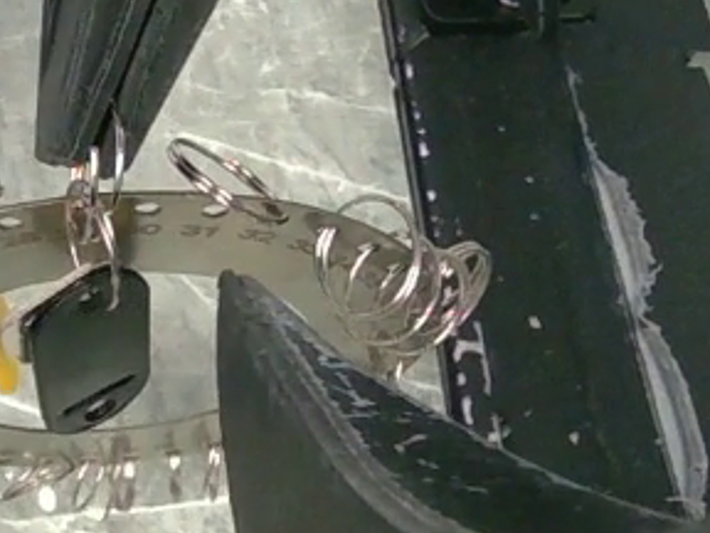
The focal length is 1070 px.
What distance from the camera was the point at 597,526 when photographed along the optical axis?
0.072 m

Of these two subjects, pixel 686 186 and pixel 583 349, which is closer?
pixel 583 349

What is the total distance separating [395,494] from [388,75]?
37.7 centimetres

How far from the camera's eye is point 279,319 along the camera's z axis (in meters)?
0.122

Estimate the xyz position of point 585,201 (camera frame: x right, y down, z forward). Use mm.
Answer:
(81, -25, 420)

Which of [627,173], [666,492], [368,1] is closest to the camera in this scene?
[666,492]

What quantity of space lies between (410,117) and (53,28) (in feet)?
0.920

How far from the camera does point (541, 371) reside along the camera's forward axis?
388 millimetres

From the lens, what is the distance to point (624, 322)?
0.399m

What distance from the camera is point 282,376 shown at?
105 millimetres

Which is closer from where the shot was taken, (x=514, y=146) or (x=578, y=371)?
(x=578, y=371)

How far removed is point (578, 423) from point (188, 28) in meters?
0.263

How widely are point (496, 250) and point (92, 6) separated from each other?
10.95 inches

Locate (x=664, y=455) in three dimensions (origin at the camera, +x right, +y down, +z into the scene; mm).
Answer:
(94, 59, 378)

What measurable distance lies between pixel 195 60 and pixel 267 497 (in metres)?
0.351

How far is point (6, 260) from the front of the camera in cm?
15.8

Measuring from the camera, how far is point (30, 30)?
0.438 meters

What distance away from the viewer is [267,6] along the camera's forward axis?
454mm

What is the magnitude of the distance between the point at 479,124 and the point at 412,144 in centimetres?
2.6

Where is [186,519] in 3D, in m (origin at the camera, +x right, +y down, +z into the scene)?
(-0.055, 0.082, 0.351)

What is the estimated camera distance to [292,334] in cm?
11.7

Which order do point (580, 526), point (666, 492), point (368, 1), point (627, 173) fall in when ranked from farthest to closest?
point (368, 1) > point (627, 173) > point (666, 492) > point (580, 526)

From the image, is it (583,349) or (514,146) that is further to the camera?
(514,146)
